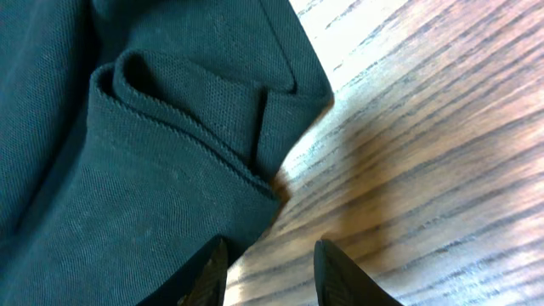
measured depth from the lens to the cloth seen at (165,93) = 9.8 centimeters
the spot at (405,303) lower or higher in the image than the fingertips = lower
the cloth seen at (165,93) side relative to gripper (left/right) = left
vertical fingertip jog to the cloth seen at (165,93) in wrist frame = 4.9 centimeters up
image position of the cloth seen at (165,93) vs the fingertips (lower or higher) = higher
